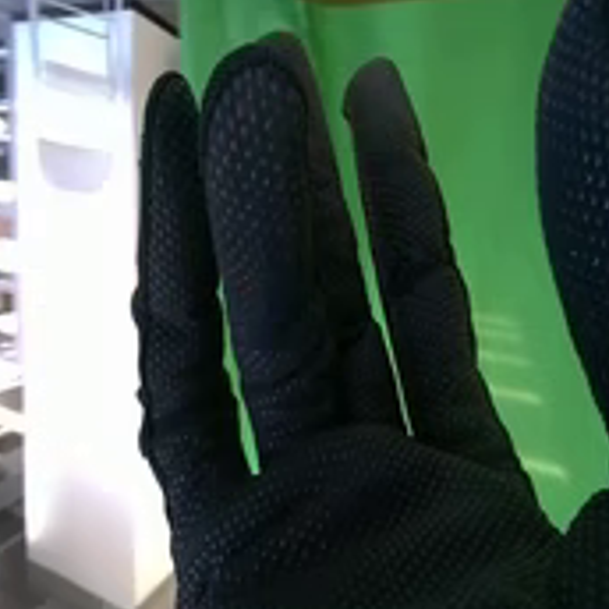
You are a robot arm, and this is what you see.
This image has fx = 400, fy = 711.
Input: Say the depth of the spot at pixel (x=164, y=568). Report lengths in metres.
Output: About 3.319 m.
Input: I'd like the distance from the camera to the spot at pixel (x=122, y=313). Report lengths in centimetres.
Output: Around 296.6 cm.
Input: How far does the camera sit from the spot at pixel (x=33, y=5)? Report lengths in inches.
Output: Looks like 95.0 in.
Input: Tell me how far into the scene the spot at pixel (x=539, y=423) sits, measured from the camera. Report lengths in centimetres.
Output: It's roughly 62.9 cm from the lens.
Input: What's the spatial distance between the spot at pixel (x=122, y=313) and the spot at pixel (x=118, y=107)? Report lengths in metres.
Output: My estimate is 0.810 m.
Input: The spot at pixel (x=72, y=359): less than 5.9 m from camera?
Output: yes
